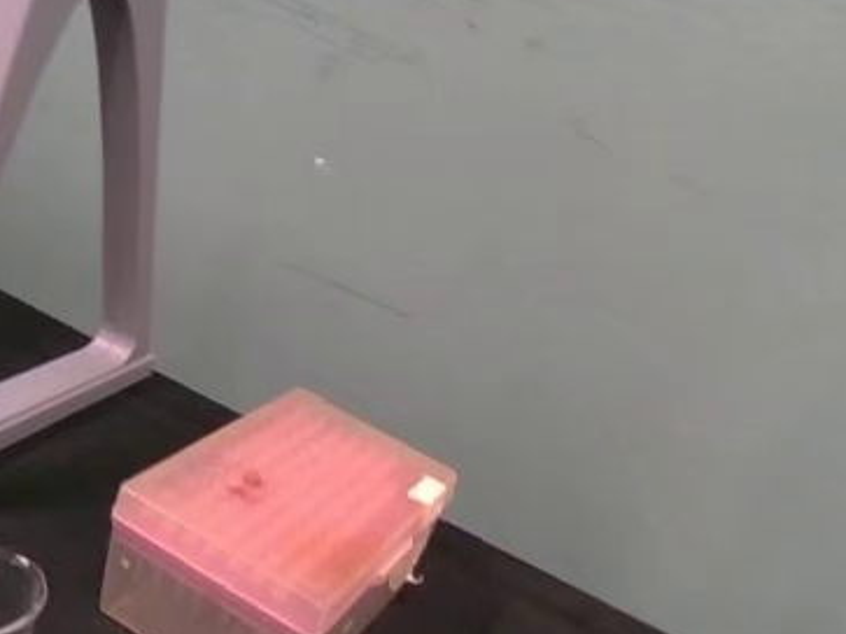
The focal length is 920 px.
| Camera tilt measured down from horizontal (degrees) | 22 degrees |
